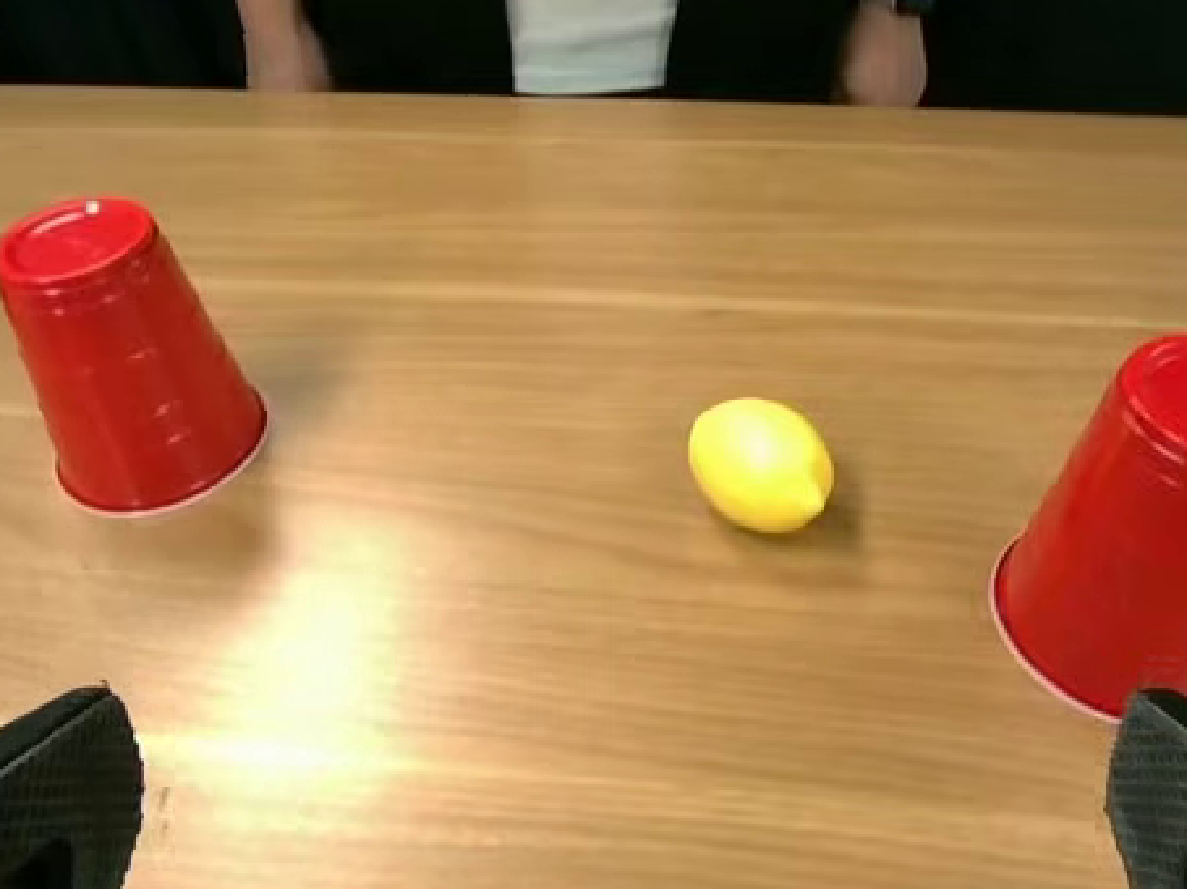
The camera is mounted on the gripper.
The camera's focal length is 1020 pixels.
The span of the small yellow lemon at <759, 461> from edge to edge is 5.2 cm.
